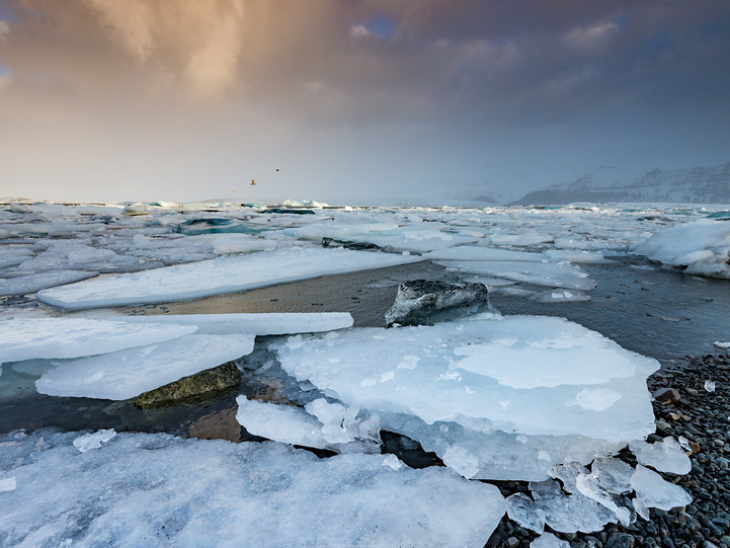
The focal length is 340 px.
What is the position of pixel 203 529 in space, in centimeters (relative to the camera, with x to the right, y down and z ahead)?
(-49, 77, 103)

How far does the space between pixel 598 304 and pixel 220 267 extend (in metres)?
4.51

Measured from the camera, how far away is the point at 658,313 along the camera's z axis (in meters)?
3.07

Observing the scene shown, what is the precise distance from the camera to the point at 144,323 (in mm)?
2539

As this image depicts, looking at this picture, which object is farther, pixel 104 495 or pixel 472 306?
pixel 472 306

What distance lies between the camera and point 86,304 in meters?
3.08

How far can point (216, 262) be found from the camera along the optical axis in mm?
5012

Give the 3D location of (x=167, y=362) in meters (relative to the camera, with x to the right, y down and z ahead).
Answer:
(-1.14, 0.51, 1.98)

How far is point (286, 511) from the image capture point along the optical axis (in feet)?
3.60

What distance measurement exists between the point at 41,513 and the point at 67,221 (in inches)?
647

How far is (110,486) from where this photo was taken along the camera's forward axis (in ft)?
3.92

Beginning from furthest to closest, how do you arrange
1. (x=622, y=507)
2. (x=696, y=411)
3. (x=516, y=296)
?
(x=516, y=296) → (x=696, y=411) → (x=622, y=507)

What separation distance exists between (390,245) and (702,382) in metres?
5.66

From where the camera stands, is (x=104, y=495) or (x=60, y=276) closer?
(x=104, y=495)

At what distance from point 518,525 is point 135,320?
2.79m

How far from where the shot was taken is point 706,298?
3615mm

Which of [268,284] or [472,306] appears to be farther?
[268,284]

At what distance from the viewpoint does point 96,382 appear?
181 centimetres

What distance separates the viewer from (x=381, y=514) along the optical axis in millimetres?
1081

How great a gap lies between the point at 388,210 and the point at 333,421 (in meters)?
34.8

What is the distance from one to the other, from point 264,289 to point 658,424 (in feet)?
11.4

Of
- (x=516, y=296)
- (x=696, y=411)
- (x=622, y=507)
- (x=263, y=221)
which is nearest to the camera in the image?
(x=622, y=507)

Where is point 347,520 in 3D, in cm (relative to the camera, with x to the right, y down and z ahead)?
(-5, 77, 107)
